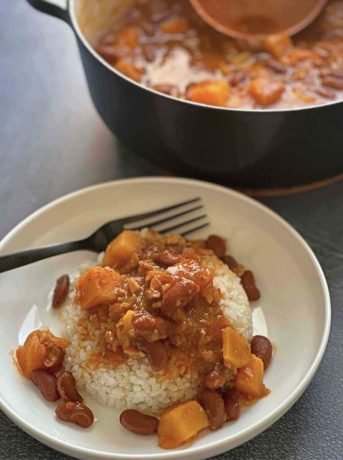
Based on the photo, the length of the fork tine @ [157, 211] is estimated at five centimetres.
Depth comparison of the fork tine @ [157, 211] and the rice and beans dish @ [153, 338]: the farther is the fork tine.
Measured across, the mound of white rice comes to eleven centimetres.
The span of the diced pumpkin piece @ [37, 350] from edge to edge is three centimetres.
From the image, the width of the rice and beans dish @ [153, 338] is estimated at fourteen centimetres.
